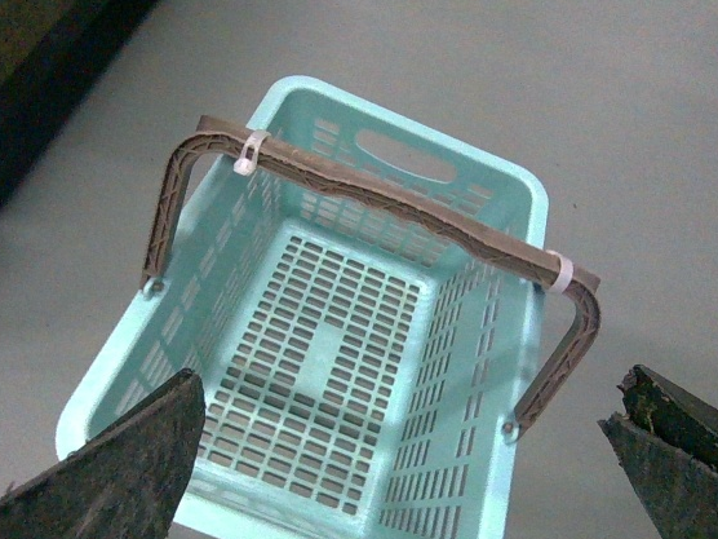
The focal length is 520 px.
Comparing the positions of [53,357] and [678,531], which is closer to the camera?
[678,531]

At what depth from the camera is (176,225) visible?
0.319 metres

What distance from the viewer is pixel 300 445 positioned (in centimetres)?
49.3

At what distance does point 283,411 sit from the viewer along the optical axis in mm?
506

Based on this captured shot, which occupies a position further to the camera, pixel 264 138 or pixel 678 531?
pixel 264 138

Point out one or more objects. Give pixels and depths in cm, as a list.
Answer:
- basket (336, 361): 54.8 cm

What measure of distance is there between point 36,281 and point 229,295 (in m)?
0.206

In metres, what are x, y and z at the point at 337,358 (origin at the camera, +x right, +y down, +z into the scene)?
(-0.023, 0.095, 0.550)

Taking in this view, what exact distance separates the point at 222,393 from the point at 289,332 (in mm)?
92

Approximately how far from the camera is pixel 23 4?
1.718 ft

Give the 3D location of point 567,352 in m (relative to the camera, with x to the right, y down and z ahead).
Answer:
(0.128, 0.051, 0.315)

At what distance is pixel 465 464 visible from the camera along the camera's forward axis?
0.370 m

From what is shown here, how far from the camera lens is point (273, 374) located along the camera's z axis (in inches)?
20.59

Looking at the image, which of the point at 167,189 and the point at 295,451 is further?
the point at 295,451

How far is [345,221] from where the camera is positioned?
0.590 metres

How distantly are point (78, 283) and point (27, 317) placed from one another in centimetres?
5.5

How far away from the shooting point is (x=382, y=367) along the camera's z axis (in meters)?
0.554

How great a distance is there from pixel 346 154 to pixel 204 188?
0.193m
